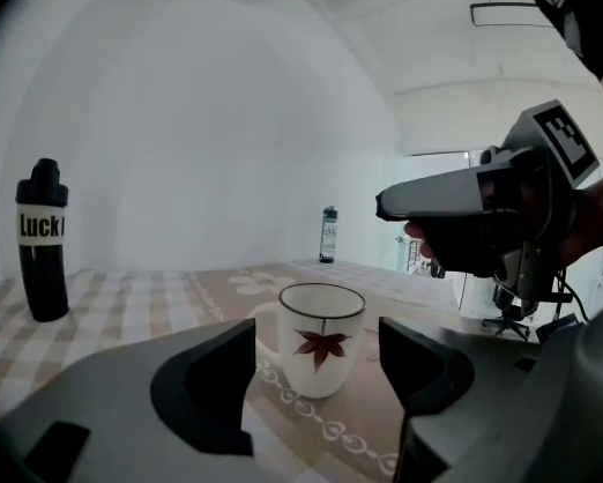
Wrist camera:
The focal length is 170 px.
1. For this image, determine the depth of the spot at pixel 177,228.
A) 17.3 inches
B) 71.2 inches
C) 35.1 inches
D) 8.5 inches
A)
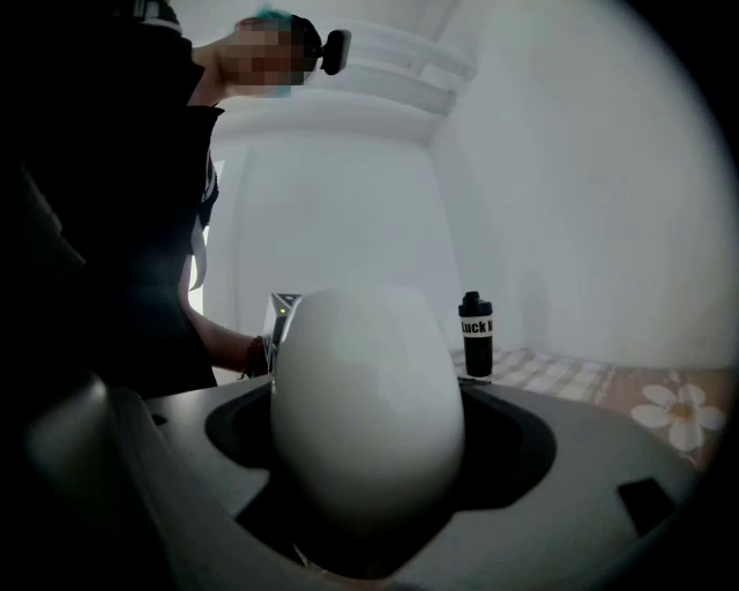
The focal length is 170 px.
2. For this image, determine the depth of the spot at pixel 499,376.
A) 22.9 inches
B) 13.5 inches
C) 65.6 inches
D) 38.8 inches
B)
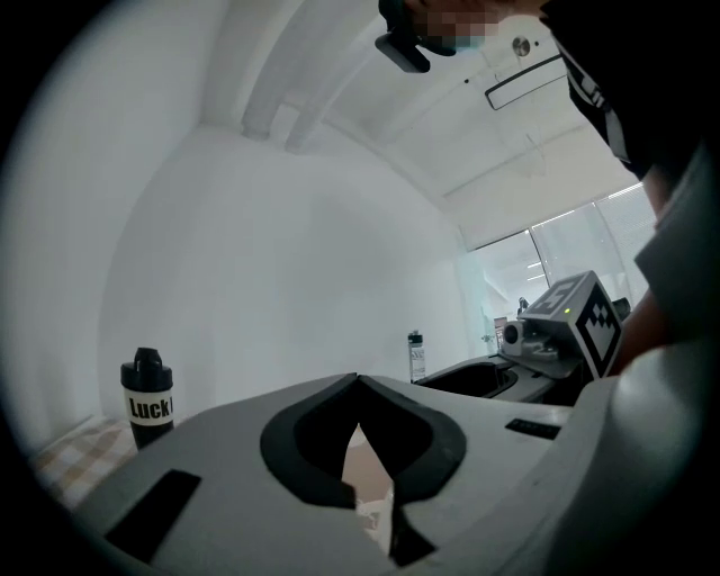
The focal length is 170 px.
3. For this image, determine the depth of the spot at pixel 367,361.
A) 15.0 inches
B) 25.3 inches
B)
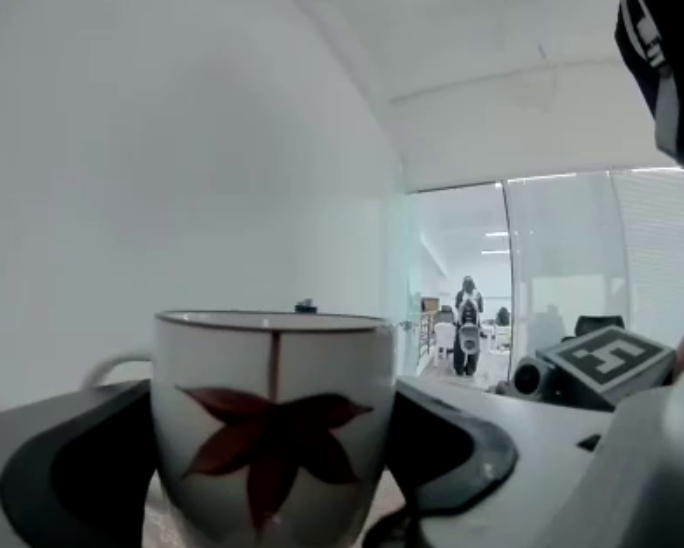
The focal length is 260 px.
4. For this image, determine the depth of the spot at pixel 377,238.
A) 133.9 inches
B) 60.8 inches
B)
